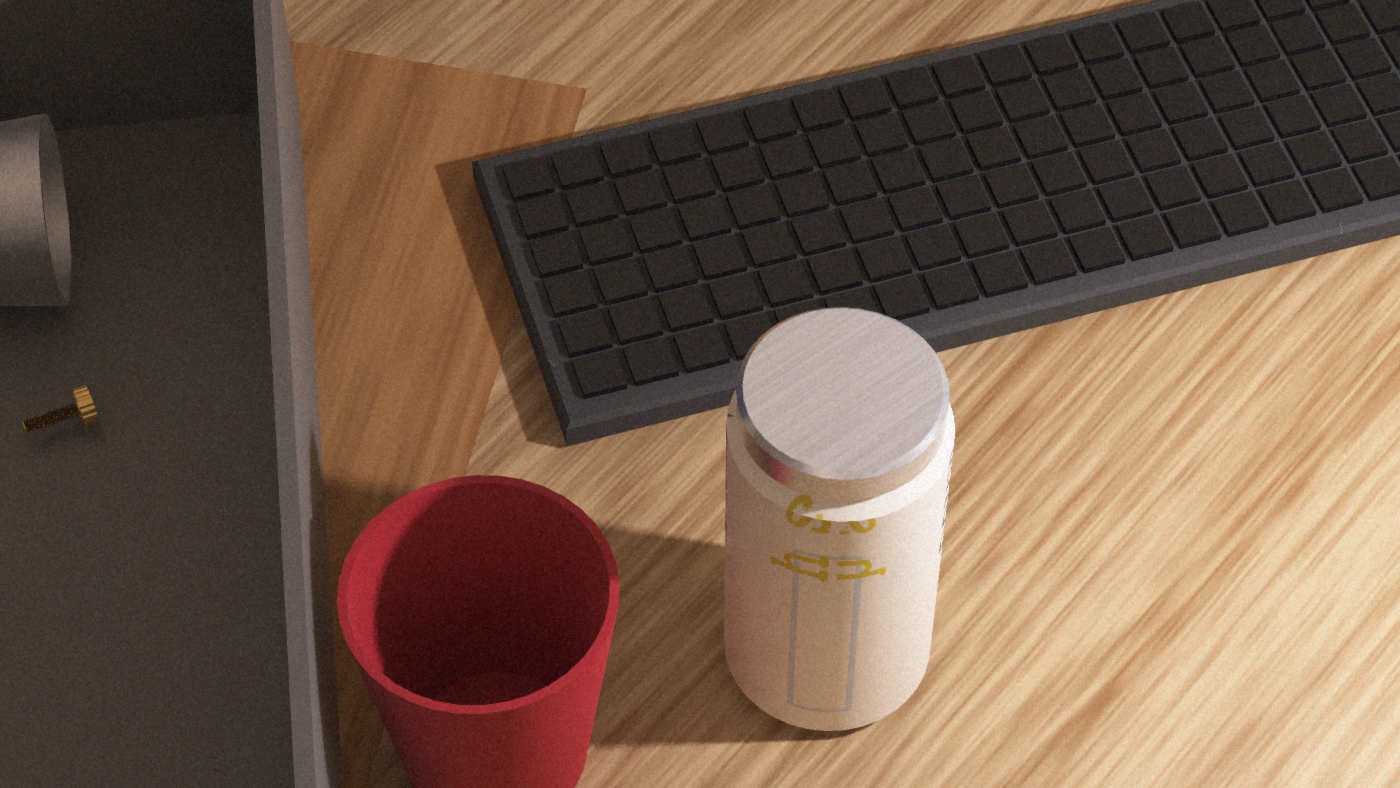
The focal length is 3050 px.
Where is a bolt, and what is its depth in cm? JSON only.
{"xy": [55, 416], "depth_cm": 108.1}
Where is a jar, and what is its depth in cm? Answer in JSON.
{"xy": [835, 516], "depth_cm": 91.2}
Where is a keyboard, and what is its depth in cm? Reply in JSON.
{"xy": [950, 194], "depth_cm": 113.5}
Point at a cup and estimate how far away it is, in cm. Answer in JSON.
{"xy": [482, 630], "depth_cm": 101.3}
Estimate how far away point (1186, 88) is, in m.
1.17
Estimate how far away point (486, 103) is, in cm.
118.4
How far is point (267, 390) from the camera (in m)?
1.10
